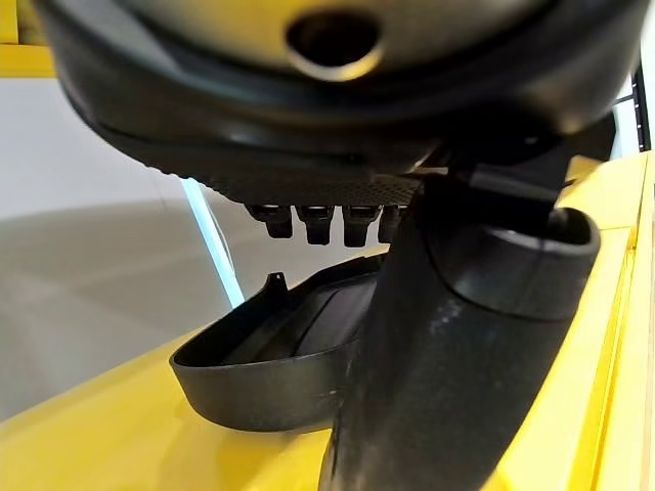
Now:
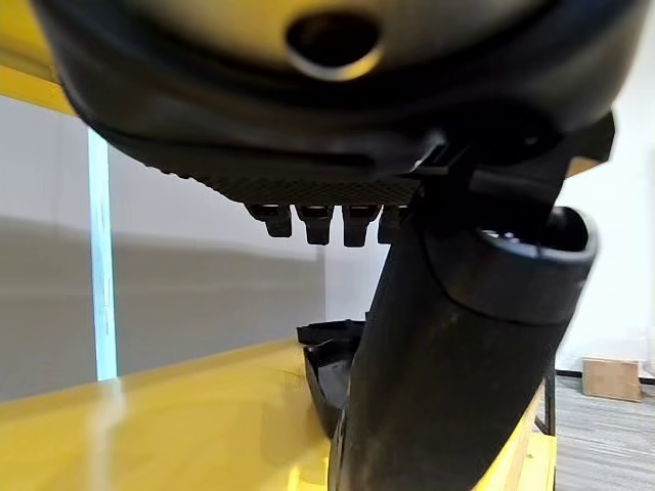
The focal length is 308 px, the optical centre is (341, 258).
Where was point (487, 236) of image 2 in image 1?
on the gripper
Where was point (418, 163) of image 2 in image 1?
on the gripper
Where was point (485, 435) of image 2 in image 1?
on the gripper
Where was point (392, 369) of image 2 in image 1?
on the gripper
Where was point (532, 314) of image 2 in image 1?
on the gripper
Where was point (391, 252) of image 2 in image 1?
on the gripper
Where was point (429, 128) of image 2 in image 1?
on the gripper
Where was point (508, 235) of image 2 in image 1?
on the gripper
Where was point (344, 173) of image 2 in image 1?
on the gripper
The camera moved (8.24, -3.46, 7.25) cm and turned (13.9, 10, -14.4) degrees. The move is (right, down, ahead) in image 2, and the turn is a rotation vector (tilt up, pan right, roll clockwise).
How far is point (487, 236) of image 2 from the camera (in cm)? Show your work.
Same point in image 1: it moves with the camera, so can't triangulate
Depth ≈ 6.0 cm
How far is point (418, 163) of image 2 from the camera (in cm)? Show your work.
Same point in image 1: it moves with the camera, so can't triangulate
Depth ≈ 5.9 cm
